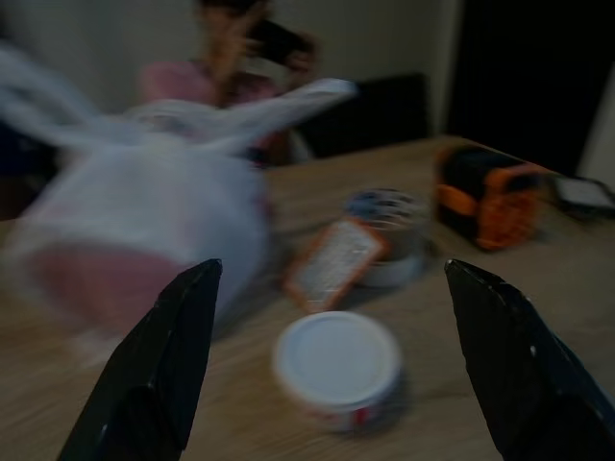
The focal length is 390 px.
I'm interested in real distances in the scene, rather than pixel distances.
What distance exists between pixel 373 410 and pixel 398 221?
154 millimetres

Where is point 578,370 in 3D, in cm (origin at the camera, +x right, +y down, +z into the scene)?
(4.6, 2.4, 6.6)

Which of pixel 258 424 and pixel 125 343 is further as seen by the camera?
pixel 258 424

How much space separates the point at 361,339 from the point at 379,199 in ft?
0.51

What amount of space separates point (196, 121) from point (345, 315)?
19.8 centimetres

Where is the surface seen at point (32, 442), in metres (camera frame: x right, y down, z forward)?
(-0.155, 0.117, 0.216)

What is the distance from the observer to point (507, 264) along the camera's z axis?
1.125 ft

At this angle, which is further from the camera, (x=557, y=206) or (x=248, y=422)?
(x=557, y=206)

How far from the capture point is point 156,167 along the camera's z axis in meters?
0.27

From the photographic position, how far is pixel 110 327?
0.26 m

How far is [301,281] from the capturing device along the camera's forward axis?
0.32 metres

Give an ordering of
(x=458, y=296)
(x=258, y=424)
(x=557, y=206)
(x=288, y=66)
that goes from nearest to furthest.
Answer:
(x=458, y=296) < (x=258, y=424) < (x=557, y=206) < (x=288, y=66)

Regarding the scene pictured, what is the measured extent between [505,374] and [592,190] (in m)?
0.47

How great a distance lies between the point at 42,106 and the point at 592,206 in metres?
0.51

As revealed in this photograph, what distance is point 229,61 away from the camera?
2.689 ft

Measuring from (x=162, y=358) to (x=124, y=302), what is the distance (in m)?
0.20

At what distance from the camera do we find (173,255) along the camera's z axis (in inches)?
9.34

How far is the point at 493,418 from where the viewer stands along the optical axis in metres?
0.08

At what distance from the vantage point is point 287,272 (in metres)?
0.34

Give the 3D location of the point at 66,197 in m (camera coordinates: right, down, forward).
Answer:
(-0.154, -0.021, 0.243)

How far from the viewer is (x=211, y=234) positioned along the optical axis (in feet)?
0.84

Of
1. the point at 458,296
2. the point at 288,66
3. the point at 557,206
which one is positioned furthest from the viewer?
the point at 288,66

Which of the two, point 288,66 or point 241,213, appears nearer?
point 241,213
